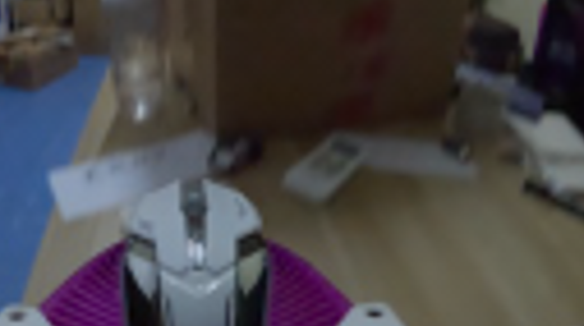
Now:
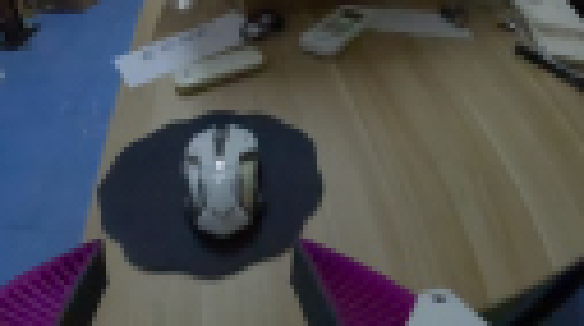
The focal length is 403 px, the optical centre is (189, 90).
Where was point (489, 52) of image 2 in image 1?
[496, 192]
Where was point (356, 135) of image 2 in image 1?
hidden
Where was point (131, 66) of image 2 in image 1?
[69, 189]
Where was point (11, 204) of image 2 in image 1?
out of view
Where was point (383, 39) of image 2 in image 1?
[381, 178]
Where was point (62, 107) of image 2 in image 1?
out of view
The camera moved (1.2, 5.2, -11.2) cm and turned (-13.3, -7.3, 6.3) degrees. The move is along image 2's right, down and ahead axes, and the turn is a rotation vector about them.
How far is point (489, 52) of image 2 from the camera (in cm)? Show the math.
Match in image 1: (496, 192)
Lens distortion: too large to triangulate
Estimated depth ≈ 45.6 cm
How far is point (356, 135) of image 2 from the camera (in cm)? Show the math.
Match in image 1: hidden, so can't triangulate
Estimated depth ≈ 39.6 cm
